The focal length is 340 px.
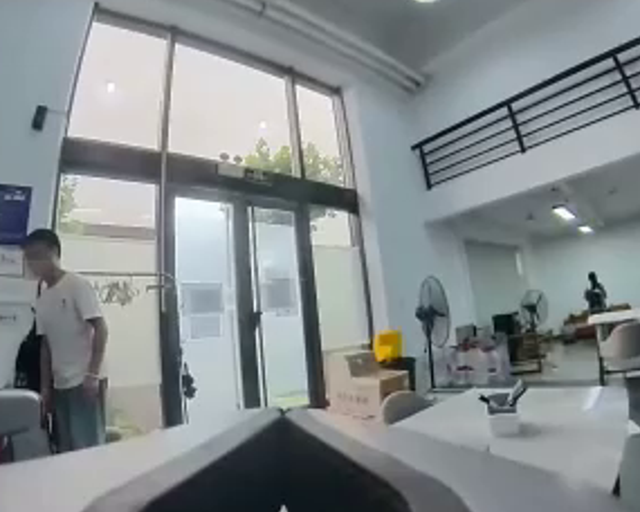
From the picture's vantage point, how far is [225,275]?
3.18 metres

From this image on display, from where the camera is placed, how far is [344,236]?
171.73 inches

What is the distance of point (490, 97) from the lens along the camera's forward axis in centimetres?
425.9

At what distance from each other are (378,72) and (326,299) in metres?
3.59

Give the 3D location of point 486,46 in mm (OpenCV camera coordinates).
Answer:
(2475, -3038, 4257)

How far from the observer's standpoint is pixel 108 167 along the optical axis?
8.556ft

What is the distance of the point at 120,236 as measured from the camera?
2.63 meters

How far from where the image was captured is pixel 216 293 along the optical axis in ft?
10.14

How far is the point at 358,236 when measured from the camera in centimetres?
447.8

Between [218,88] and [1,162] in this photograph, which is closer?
[1,162]

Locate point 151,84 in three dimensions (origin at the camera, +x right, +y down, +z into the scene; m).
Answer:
(-1.729, -1.792, 3.036)

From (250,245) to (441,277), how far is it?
3.00 m

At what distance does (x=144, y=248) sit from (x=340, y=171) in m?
2.87

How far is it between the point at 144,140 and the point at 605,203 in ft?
21.43

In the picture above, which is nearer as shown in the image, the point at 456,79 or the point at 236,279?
the point at 236,279

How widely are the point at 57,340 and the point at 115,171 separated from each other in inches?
64.07

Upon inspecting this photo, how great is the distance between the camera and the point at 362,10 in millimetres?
4602

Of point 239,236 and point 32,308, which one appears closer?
point 32,308

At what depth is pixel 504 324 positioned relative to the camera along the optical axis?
18.138 ft

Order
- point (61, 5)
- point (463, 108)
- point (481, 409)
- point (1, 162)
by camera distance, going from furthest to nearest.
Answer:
1. point (463, 108)
2. point (61, 5)
3. point (1, 162)
4. point (481, 409)

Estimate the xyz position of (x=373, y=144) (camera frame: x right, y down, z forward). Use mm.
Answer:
(775, -1569, 4653)

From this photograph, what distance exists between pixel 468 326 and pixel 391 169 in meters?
2.71

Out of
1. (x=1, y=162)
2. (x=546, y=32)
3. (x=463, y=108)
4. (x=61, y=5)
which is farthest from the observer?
(x=463, y=108)
